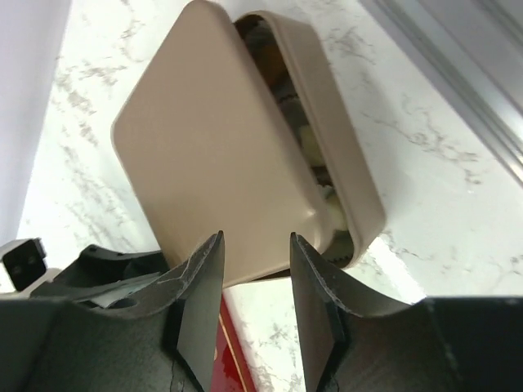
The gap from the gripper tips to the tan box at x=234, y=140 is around 3.4 inches.
